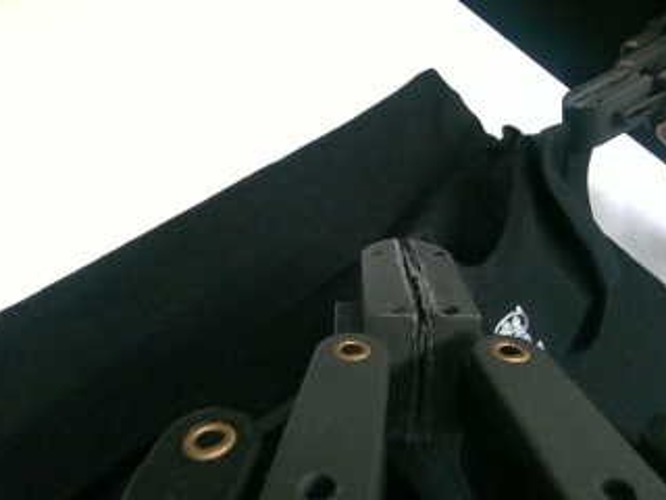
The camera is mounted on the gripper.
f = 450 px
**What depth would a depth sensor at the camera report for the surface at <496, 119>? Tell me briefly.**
About 37.1 cm.

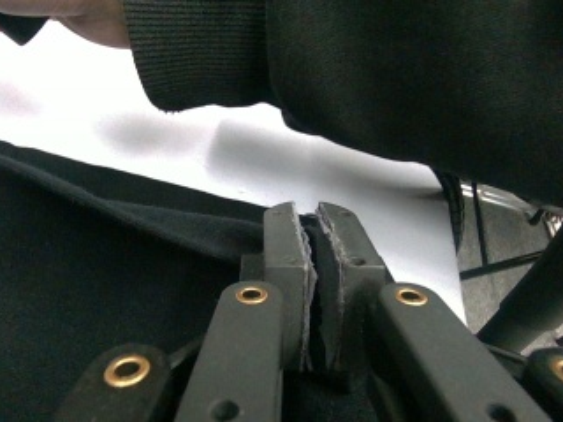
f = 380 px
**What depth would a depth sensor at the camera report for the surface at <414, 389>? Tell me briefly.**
About 5.7 cm.

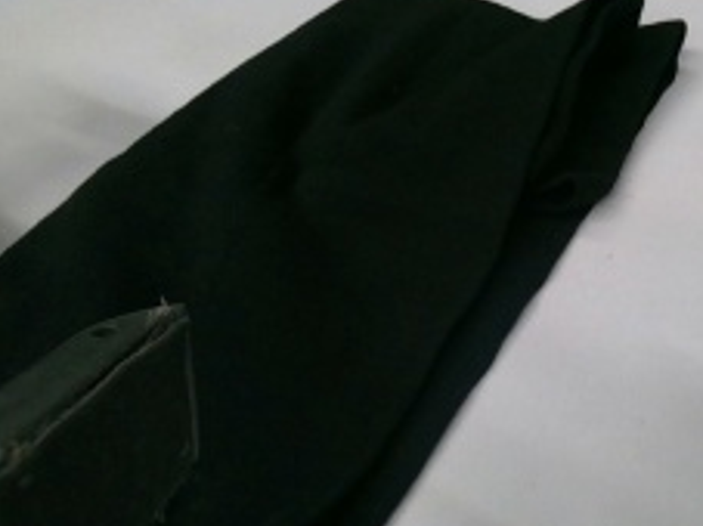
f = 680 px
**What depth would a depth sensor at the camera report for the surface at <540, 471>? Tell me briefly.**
About 17.0 cm.

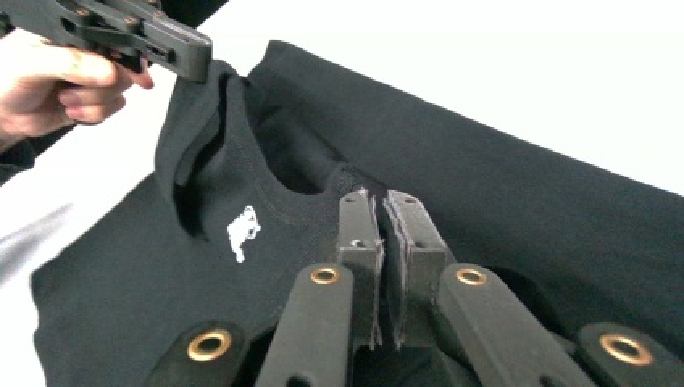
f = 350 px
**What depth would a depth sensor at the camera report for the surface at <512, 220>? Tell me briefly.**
About 16.8 cm.

